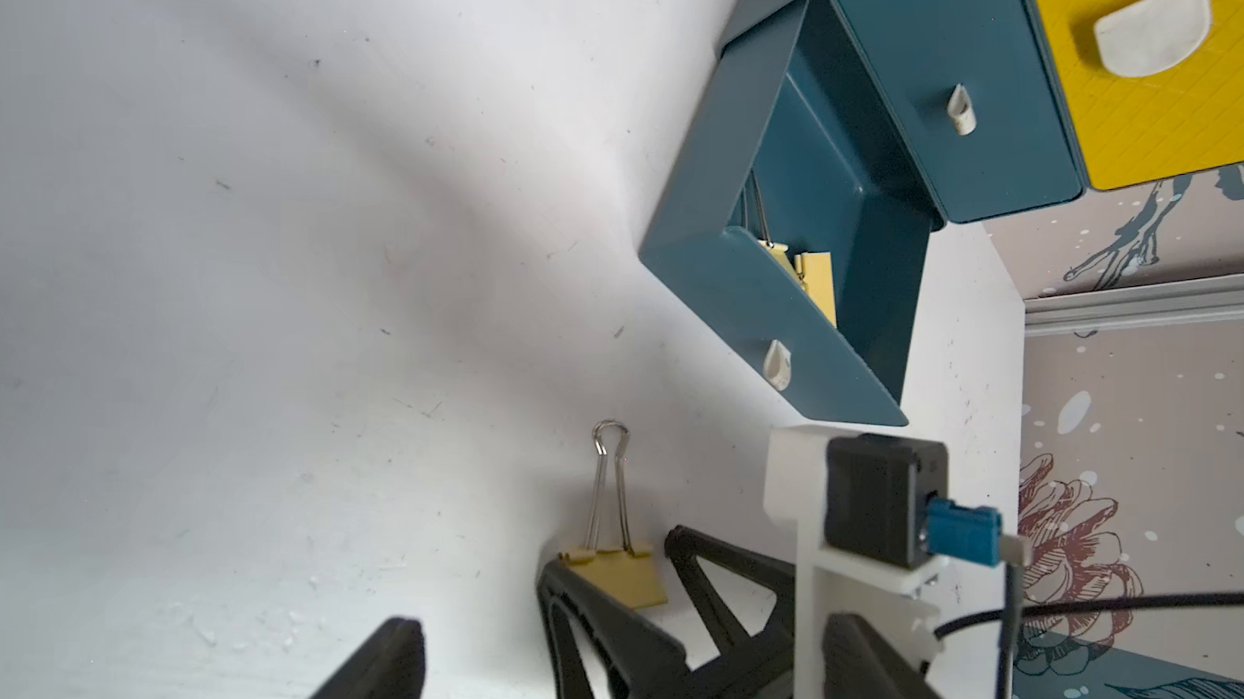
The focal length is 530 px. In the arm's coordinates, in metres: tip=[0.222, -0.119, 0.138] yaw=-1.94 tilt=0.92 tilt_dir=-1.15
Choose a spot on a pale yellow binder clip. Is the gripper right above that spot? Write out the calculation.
Pale yellow binder clip: pixel (621, 570)
Spot straight below the gripper: (384, 525)
Error right in the image ≈ 0.101 m
Error up in the image ≈ -0.031 m
Image right, in the arm's axes = (cos(yaw), sin(yaw)) = (cos(-1.94), sin(-1.94)) = (-0.361, -0.933)
Image up, in the arm's axes = (-sin(yaw), cos(yaw)) = (0.933, -0.361)
Move = error right × image right + error up × image up = 0.101 × (-0.361, -0.933) + (-0.031) × (0.933, -0.361) = (-0.065, -0.083) m
New position = tip + move = (0.222, -0.119) + (-0.065, -0.083) = (0.157, -0.202) m
Distance to move = √((-0.065)² + (-0.083)²) = 0.105 m
Lined up (within 0.02 m)? 0.105 ≥ 0.02, so no
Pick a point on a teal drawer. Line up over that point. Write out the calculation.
Teal drawer: pixel (942, 22)
Spot straight below the gripper: (384, 525)
Error right in the image ≈ 0.219 m
Error up in the image ≈ 0.221 m
Image right, in the arm's axes = (cos(yaw), sin(yaw)) = (cos(-1.94), sin(-1.94)) = (-0.361, -0.933)
Image up, in the arm's axes = (-sin(yaw), cos(yaw)) = (0.933, -0.361)
Move = error right × image right + error up × image up = 0.219 × (-0.361, -0.933) + 0.221 × (0.933, -0.361) = (0.127, -0.284) m
New position = tip + move = (0.222, -0.119) + (0.127, -0.284) = (0.349, -0.403) m
Distance to move = √(0.127² + (-0.284)²) = 0.311 m
Already lined up (within 0.02 m)? 0.311 ≥ 0.02, so no
